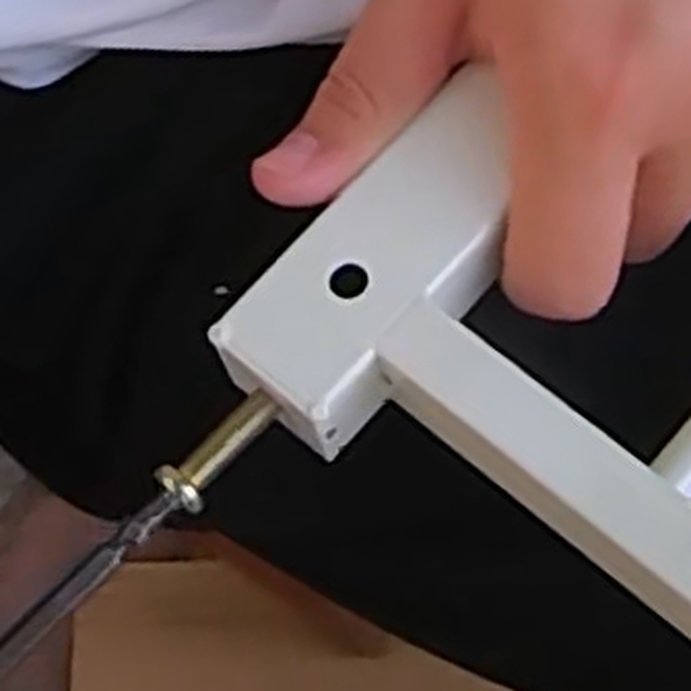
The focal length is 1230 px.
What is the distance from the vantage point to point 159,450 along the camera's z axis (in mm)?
324

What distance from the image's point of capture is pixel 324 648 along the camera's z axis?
73.4 centimetres

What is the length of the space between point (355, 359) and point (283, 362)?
14mm

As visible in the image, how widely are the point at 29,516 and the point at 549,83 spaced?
605mm

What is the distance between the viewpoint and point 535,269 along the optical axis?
0.814 ft

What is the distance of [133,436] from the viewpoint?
12.89 inches

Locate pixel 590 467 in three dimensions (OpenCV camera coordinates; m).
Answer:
(0.046, 0.023, 0.229)

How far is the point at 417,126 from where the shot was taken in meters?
0.259

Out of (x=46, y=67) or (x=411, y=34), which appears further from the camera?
(x=46, y=67)

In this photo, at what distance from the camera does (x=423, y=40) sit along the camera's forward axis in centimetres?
25.3

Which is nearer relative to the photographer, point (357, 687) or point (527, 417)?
point (527, 417)

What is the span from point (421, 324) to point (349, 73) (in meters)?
0.055

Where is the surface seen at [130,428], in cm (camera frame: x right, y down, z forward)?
(-5.7, 2.2, 32.8)

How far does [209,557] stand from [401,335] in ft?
1.801

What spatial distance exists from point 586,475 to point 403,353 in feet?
0.140

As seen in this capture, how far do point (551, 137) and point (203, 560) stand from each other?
1.886 ft

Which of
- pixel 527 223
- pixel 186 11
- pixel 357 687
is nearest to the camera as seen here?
pixel 527 223

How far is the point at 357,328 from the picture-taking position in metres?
0.246

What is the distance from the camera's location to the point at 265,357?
245 mm

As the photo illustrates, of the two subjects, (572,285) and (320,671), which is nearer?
(572,285)

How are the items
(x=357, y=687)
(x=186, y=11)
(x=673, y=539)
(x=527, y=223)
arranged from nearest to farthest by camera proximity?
(x=673, y=539) → (x=527, y=223) → (x=186, y=11) → (x=357, y=687)

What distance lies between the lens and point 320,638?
2.420 feet

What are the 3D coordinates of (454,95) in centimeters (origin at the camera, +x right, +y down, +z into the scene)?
(2.3, -5.2, 25.9)
